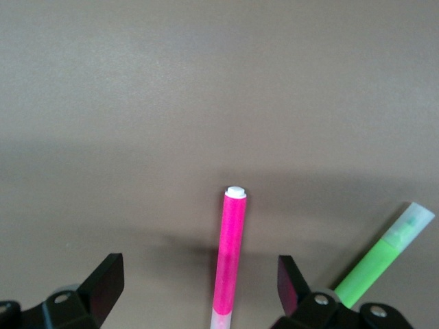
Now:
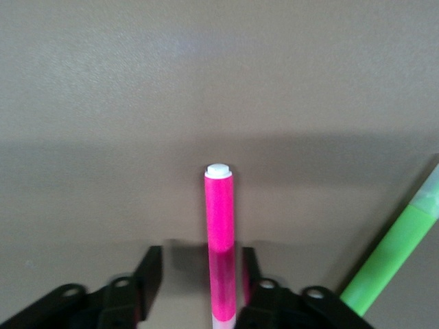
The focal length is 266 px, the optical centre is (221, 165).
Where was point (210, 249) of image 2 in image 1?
[220, 254]
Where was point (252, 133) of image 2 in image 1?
[266, 166]
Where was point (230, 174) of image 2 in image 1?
[245, 196]
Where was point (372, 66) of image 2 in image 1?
[364, 129]
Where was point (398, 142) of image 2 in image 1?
[377, 188]
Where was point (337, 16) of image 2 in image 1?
[342, 89]
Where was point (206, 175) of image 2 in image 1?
[226, 194]
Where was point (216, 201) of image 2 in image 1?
[231, 215]
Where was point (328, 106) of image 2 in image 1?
[327, 154]
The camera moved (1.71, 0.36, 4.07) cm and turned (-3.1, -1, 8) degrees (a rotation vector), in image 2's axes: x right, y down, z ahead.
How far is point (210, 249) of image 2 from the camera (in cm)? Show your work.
Same point in image 1: (220, 254)
Lens distortion: small
Without the rotation = (220, 254) rotated by (3.1, 1, -8) degrees = (236, 237)
Disparity in x = 236 − 210 = 26 px
Pixels from centre = 236 − 221 = 15 px
Depth = (focal length × move right − pixels from centre × move ahead) / disparity = (266 × 1.71 − 15 × 4.07) / 26 = (454.86 − 61.05) / 26 = 393.81 / 26 = 15.1 cm
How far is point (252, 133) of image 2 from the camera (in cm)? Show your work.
Same point in image 1: (266, 166)
Lens distortion: small
Without the rotation = (266, 166) rotated by (3.1, 1, -8) degrees = (270, 145)
Disparity in x = 270 − 252 = 18 px
Pixels from centre = 270 − 221 = 49 px
Depth = (focal length × move right − pixels from centre × move ahead) / disparity = (266 × 1.71 − 49 × 4.07) / 18 = (454.86 − 199.43) / 18 = 255.43 / 18 = 14.2 cm
